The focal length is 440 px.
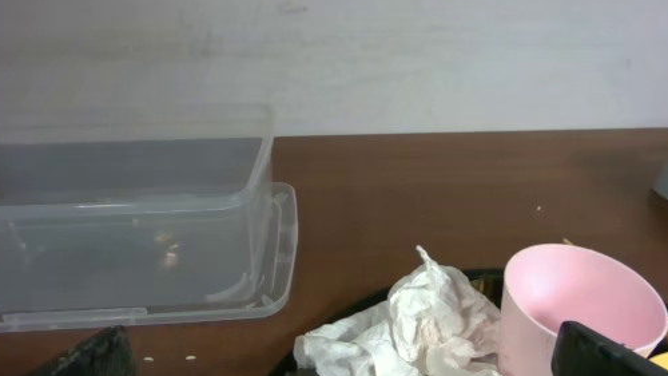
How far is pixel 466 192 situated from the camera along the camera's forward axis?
483mm

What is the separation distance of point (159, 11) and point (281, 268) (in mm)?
371

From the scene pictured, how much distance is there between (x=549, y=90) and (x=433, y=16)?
0.199 meters

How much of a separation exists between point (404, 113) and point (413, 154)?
0.248 ft

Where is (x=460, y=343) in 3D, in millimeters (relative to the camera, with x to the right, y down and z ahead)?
(76, 94, 258)

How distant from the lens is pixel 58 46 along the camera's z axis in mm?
557

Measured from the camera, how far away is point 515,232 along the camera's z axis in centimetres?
41.5

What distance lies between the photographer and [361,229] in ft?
1.399

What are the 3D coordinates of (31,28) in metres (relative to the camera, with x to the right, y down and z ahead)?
(-0.375, -0.197, 0.546)

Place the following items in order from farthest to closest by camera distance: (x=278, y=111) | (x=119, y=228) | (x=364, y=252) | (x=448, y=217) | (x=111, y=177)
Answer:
1. (x=278, y=111)
2. (x=111, y=177)
3. (x=448, y=217)
4. (x=364, y=252)
5. (x=119, y=228)

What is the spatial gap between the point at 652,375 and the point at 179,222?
26.1cm

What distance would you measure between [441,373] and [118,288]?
0.777 ft

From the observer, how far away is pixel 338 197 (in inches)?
18.86

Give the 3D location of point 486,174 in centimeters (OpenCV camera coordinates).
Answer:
(18.4, -1.6, 51.6)

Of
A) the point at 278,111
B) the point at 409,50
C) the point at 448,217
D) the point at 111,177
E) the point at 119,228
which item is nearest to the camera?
the point at 119,228

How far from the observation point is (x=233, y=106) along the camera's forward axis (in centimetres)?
60.2

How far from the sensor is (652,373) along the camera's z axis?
2.62 inches

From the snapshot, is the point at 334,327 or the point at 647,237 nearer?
the point at 334,327

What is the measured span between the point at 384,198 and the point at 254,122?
15.9cm

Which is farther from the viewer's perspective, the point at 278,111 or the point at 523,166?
the point at 278,111

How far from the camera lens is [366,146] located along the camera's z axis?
1.947ft

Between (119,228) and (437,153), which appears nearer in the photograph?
(119,228)

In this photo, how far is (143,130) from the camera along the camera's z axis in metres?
0.453
